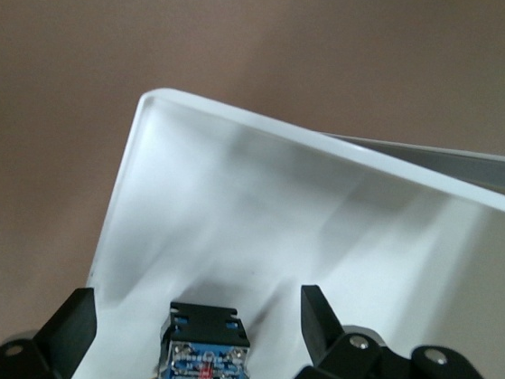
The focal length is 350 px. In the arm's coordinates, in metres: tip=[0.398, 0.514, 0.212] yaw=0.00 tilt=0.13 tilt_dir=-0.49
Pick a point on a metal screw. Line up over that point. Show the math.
Metal screw: pixel (434, 355)
Spot straight below the gripper: (198, 292)
Error right in the image ≈ 0.060 m
Error up in the image ≈ 0.019 m (as if seen from straight overhead; perspective puts the point's pixel below the landing spot)
Image right, in the arm's axes = (cos(yaw), sin(yaw)) = (cos(0.00), sin(0.00)) = (1.000, 0.000)
Image up, in the arm's axes = (-sin(yaw), cos(yaw)) = (0.000, 1.000)
Move = error right × image right + error up × image up = 0.060 × (1.000, 0.000) + 0.019 × (0.000, 1.000) = (0.060, 0.019) m
Goal = tip + move = (0.398, 0.514) + (0.060, 0.019) = (0.458, 0.533) m
Distance to move = √(0.060² + 0.019²) = 0.063 m
Lined up before moving (within 0.02 m)? 0.063 ≥ 0.02, so no
